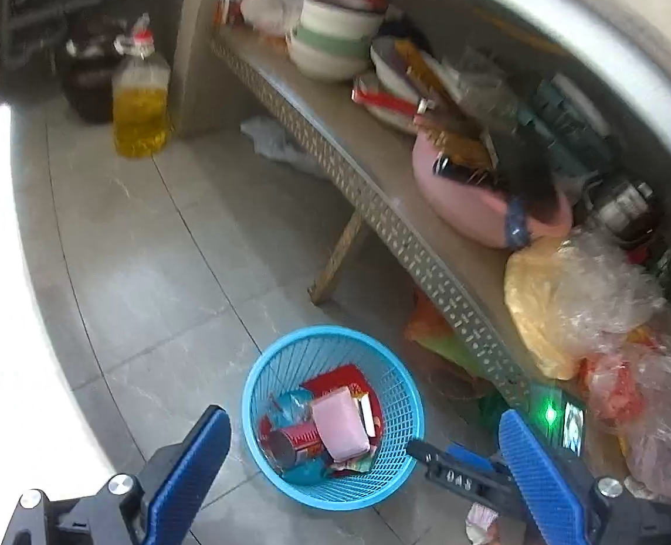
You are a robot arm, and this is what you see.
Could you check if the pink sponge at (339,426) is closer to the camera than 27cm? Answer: No.
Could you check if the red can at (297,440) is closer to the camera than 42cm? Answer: No.
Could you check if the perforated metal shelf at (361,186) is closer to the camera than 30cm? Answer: No.
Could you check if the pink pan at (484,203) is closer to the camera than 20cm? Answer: No.
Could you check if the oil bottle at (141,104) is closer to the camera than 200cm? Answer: Yes.
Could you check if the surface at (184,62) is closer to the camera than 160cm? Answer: Yes.
